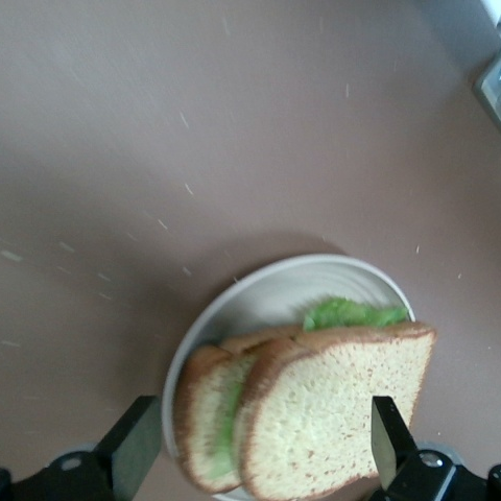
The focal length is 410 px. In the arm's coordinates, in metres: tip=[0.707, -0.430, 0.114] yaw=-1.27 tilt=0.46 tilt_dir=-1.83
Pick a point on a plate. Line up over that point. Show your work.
Plate: at (275, 296)
Going straight down, the gripper lands at: (210, 307)
Gap right in the image: about 0.048 m
Gap up in the image: about -0.007 m, ignoring height (the point only appears above the landing spot because of the viewpoint)
Image right, in the arm's axes = (cos(yaw), sin(yaw)) = (cos(-1.27), sin(-1.27)) = (0.296, -0.955)
Image up, in the arm's axes = (-sin(yaw), cos(yaw)) = (0.955, 0.296)
Move = gap right * image right + gap up * image up = 0.048 * (0.296, -0.955) + (-0.007) * (0.955, 0.296) = (0.008, -0.048) m
Goal = tip + move = (0.707, -0.430) + (0.008, -0.048) = (0.715, -0.478) m
Length of the move = sqrt(0.008^2 + (-0.048)^2) = 0.049 m
Lined up before the move (within 0.02 m)? 0.049 >= 0.02, so no
